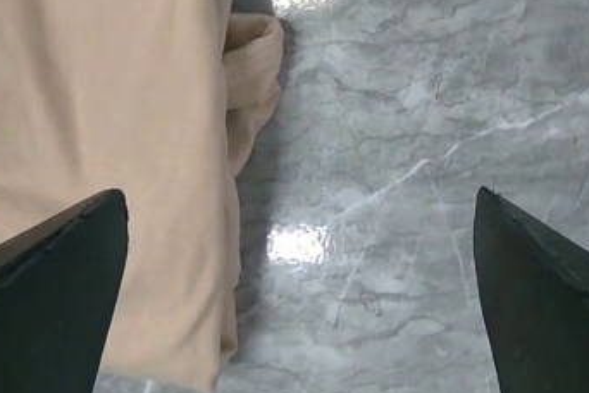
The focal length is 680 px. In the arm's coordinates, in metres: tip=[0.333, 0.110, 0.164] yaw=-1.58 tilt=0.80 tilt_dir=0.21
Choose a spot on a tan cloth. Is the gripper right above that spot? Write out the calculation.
Tan cloth: pixel (21, 42)
Spot straight below the gripper: (389, 131)
Gap right in the image: about -0.158 m
Gap up in the image: about 0.040 m
Image right, in the arm's axes = (cos(yaw), sin(yaw)) = (cos(-1.58), sin(-1.58)) = (-0.009, -1.000)
Image up, in the arm's axes = (-sin(yaw), cos(yaw)) = (1.000, -0.009)
Move = gap right * image right + gap up * image up = -0.158 * (-0.009, -1.000) + 0.040 * (1.000, -0.009) = (0.041, 0.158) m
Target = tip + move = (0.333, 0.110) + (0.041, 0.158) = (0.374, 0.268) m
Distance to move = sqrt(0.041^2 + 0.158^2) = 0.163 m
Lined up (within 0.02 m)? 0.163 >= 0.02, so no
